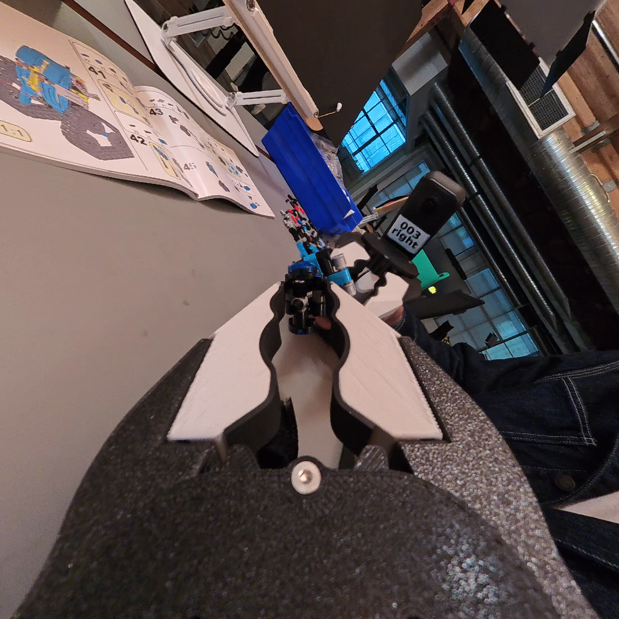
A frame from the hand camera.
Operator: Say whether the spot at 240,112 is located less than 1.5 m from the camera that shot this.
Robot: Yes
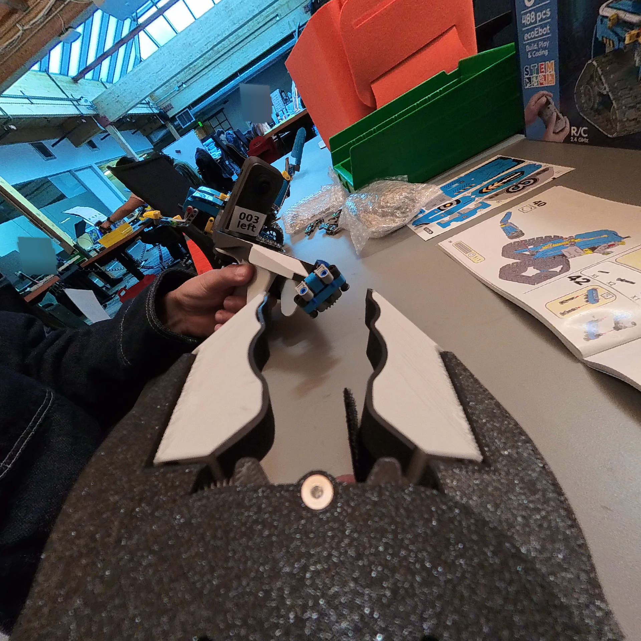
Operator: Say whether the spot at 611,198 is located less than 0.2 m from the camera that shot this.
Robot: No
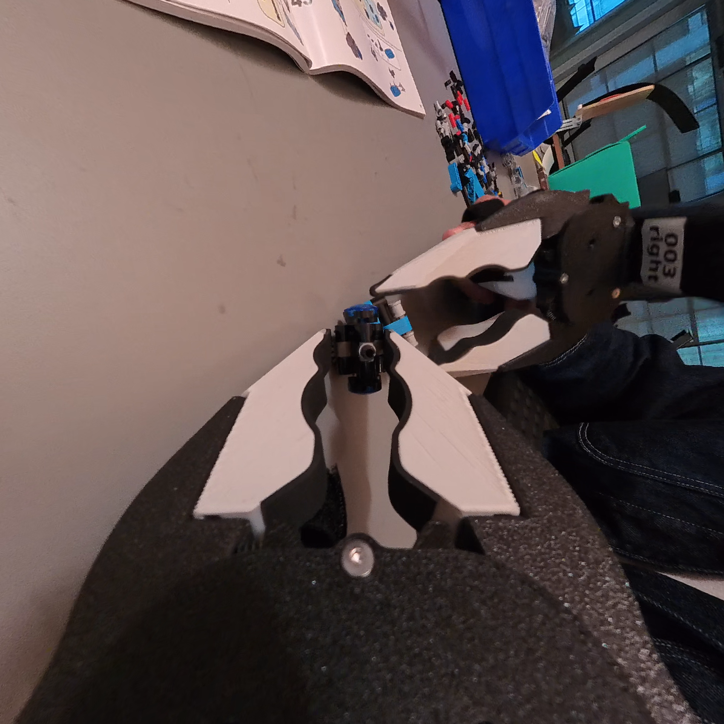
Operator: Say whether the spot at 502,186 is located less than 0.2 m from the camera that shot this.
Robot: No
